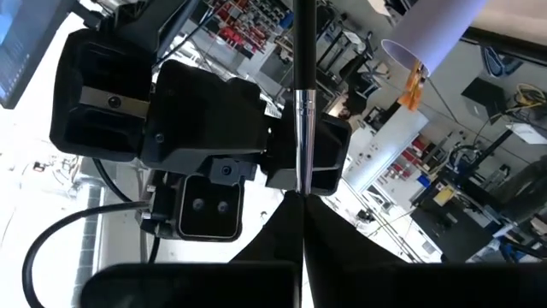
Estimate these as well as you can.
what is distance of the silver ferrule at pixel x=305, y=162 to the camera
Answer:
Approximately 0.10 m.
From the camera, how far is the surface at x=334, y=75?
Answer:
Approximately 4.51 m.
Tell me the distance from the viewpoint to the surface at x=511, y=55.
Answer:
Approximately 0.40 m.
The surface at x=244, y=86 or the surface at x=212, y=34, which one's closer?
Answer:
The surface at x=244, y=86.
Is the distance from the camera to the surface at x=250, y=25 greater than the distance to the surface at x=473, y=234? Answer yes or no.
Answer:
Yes.
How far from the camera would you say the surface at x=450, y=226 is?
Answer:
Approximately 2.64 m.
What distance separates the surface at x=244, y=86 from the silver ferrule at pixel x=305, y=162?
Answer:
Approximately 0.11 m.
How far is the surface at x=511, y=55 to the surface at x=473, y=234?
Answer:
Approximately 2.65 m.
